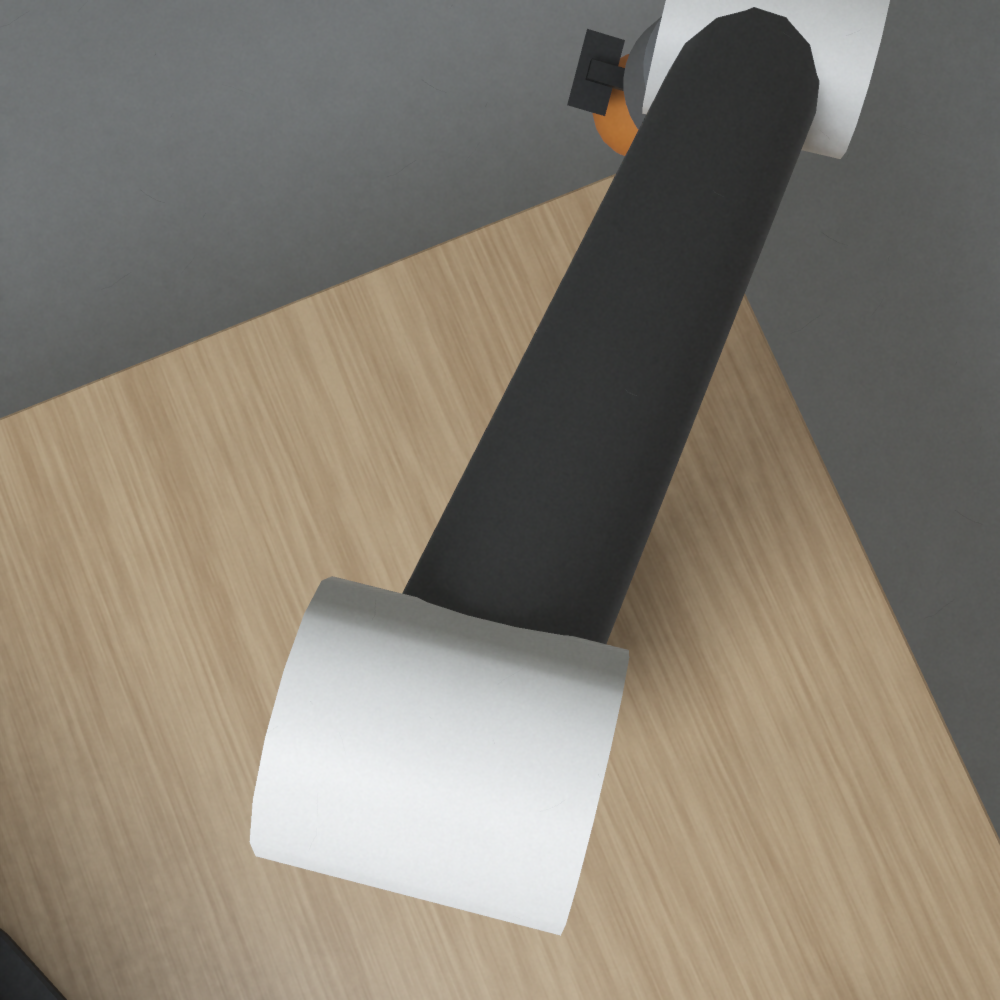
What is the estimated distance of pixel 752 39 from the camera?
0.68 metres

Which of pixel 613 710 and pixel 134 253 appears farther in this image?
pixel 134 253

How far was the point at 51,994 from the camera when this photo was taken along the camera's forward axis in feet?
3.21

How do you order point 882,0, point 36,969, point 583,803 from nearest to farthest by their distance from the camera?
point 583,803
point 882,0
point 36,969

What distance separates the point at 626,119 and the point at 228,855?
478mm

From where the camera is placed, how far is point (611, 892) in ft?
3.27

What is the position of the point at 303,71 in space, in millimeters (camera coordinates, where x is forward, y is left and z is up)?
(2008, 230, 501)

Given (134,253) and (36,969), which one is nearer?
(36,969)

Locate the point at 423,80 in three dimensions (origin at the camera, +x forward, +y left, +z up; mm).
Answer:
(2004, 89, 489)

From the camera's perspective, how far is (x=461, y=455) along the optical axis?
1050mm

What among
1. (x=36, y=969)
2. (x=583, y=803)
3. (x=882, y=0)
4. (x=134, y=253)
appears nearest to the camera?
(x=583, y=803)

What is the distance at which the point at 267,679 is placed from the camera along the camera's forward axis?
1.02m

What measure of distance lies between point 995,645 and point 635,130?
3.610 ft

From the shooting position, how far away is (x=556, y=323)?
57.7 centimetres

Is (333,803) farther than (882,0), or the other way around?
(882,0)

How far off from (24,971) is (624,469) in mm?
613

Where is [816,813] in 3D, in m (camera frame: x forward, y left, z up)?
(1.005, -0.185, -0.183)

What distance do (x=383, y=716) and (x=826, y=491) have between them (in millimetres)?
639

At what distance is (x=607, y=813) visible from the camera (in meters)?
1.01

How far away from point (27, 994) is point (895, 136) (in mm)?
1425

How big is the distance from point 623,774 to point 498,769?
575mm

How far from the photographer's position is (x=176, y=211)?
1.97m

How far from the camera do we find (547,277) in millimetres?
1073
